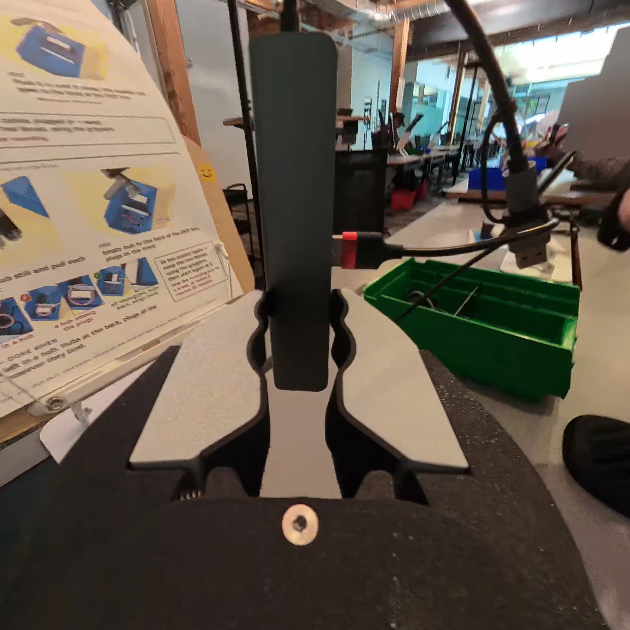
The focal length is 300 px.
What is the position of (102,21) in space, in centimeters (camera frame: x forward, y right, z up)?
(33.6, -24.4, 33.8)

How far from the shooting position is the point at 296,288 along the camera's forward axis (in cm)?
12.5

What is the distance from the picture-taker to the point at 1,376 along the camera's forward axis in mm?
230

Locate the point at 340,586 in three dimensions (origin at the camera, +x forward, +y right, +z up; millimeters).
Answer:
(43, 4, -39)

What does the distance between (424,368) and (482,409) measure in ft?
0.056

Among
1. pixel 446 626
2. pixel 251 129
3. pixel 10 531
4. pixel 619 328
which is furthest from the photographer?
pixel 251 129

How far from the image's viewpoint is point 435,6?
15.057ft

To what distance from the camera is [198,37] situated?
427.2 cm

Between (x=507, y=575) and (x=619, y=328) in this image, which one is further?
(x=619, y=328)

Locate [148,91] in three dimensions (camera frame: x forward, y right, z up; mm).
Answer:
(334, -190, 254)

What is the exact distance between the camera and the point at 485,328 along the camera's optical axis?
0.410 meters

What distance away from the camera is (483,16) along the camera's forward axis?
4.698 m

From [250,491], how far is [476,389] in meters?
0.340

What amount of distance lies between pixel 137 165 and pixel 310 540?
38.4 cm

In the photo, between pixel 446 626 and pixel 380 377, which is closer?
pixel 446 626

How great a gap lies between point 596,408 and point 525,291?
21.4cm

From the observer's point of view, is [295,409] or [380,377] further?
[295,409]

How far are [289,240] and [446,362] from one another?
43.0 cm

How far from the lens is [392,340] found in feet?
0.324

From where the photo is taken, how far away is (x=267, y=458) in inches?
13.92

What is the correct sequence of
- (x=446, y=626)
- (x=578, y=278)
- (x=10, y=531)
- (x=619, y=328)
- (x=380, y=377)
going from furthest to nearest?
(x=578, y=278)
(x=619, y=328)
(x=10, y=531)
(x=380, y=377)
(x=446, y=626)

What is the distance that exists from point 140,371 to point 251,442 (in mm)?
495

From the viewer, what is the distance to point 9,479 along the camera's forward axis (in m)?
0.332
